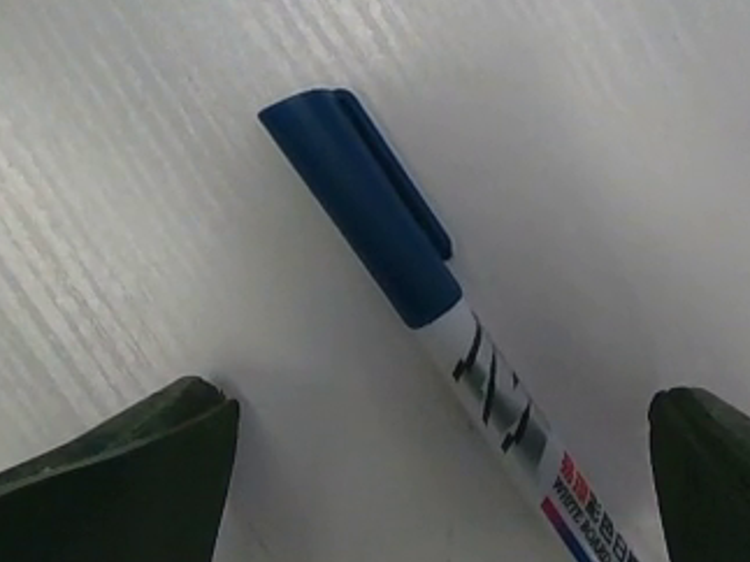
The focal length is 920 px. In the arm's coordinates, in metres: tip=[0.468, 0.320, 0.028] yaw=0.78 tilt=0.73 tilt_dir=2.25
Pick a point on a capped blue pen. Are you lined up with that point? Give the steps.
Capped blue pen: pixel (495, 395)
Going straight down, the gripper lands at: (435, 386)
Offset right in the picture ~ 0.009 m
Offset up in the picture ~ 0.001 m
Picture right, in the arm's axes = (cos(yaw), sin(yaw)) = (cos(0.78), sin(0.78)) = (0.711, 0.703)
Picture up, in the arm's axes = (-sin(yaw), cos(yaw)) = (-0.703, 0.711)
Move = offset right * picture right + offset up * picture up = 0.009 * (0.711, 0.703) + 0.001 * (-0.703, 0.711) = (0.006, 0.007) m
New position = tip + move = (0.468, 0.320) + (0.006, 0.007) = (0.474, 0.327) m
Distance to move = sqrt(0.006**2 + 0.007**2) = 0.009 m
Lined up (within 0.02 m)? 0.009 < 0.02, so yes
